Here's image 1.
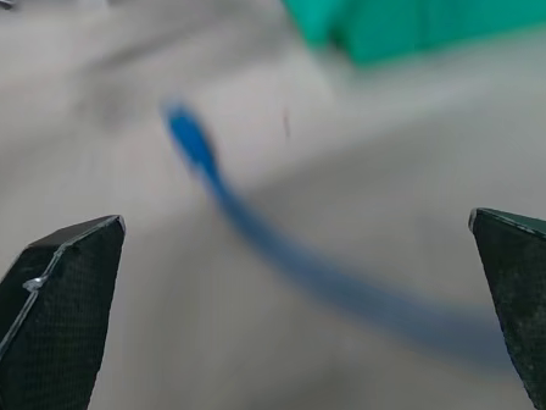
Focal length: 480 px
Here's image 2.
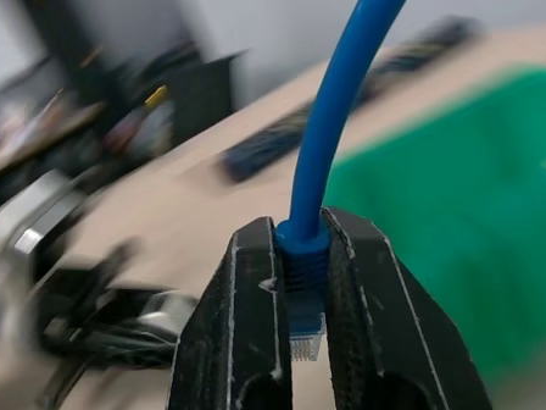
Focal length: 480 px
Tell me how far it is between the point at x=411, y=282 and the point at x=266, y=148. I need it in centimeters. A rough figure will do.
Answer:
45
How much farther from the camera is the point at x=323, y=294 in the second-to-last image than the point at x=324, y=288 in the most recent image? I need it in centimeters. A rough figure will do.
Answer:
4
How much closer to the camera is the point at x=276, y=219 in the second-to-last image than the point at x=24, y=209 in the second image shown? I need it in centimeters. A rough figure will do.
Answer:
10
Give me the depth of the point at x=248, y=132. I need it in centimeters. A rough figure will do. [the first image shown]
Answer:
19
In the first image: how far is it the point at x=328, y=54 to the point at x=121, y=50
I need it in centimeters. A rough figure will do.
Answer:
10
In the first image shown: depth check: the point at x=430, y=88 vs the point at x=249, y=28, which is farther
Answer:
point at x=249, y=28
